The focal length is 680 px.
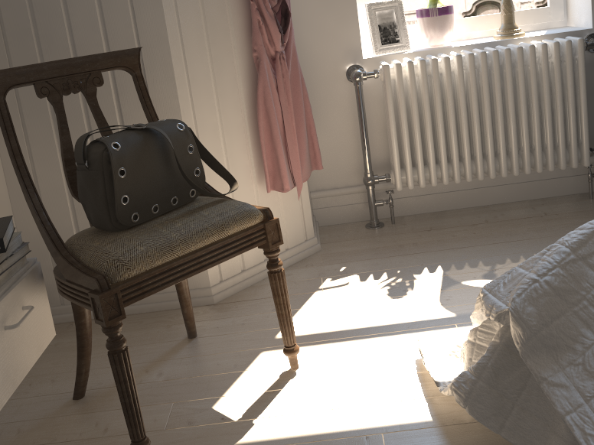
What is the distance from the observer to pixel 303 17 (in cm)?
267

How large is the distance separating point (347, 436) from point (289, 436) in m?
0.13

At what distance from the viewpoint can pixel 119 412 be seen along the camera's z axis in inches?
71.0

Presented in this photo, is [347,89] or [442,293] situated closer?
[442,293]

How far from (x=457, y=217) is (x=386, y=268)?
0.56 meters

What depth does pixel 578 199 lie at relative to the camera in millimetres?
2831

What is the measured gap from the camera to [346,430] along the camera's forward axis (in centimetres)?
160

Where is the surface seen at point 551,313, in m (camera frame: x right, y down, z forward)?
(0.46, 0.16, 1.26)

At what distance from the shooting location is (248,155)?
238 centimetres

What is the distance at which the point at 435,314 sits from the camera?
6.75ft

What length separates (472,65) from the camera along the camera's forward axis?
2571 mm

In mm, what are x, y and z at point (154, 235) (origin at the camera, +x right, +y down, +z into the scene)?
(-329, 27, 1579)

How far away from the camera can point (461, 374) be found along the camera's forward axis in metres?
1.41

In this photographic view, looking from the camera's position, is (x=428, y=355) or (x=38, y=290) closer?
(x=38, y=290)

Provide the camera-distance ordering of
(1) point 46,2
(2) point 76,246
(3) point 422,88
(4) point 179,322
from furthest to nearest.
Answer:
1. (3) point 422,88
2. (4) point 179,322
3. (1) point 46,2
4. (2) point 76,246

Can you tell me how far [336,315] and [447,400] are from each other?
555 millimetres

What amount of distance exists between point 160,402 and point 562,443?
1.00m

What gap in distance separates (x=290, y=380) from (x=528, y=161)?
56.6 inches

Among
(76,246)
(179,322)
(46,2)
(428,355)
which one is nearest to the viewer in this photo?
(76,246)

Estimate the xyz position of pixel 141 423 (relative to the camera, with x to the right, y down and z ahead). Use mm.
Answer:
(-340, 435, 1550)

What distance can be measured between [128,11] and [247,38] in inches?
17.0

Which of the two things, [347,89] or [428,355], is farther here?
[347,89]

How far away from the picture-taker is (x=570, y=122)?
2.65m
